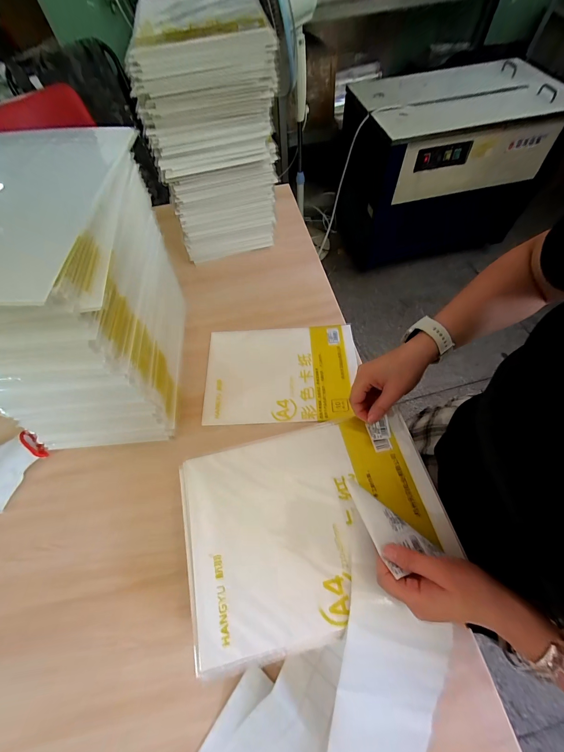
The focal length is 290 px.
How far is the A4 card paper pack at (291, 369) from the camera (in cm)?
56.9
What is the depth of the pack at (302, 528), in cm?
34.8
